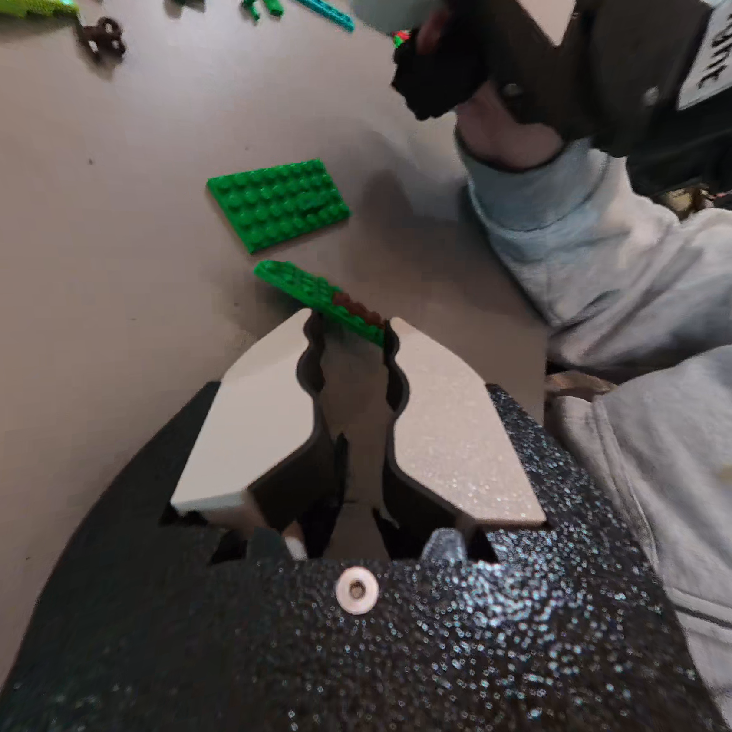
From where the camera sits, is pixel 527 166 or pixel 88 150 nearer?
pixel 88 150

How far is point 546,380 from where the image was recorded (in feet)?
1.045

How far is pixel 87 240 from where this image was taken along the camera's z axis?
10.4cm

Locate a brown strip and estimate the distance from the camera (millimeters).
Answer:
[357,308], 147 millimeters

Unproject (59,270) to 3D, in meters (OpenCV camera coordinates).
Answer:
(-0.091, -0.028, 0.098)

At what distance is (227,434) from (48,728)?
0.150 ft

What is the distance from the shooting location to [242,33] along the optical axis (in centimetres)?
16.0

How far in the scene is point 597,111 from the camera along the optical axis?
124mm

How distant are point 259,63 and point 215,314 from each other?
137 millimetres

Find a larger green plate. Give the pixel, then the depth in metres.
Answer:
(279,204), 0.150 metres

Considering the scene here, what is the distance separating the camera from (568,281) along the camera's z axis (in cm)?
26.5

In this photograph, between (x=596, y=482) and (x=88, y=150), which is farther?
(x=596, y=482)

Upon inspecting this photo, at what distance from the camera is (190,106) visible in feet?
0.445

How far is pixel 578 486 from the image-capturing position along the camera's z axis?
7.1 centimetres

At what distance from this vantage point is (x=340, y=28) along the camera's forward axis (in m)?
0.211

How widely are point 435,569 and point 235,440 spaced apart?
0.047 meters

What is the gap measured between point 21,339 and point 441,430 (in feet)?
0.370

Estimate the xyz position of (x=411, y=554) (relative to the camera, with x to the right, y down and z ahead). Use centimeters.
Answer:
(1.9, 8.0, 15.6)

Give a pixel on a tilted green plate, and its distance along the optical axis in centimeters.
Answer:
[315,296], 13.9 centimeters

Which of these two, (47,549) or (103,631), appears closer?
(103,631)
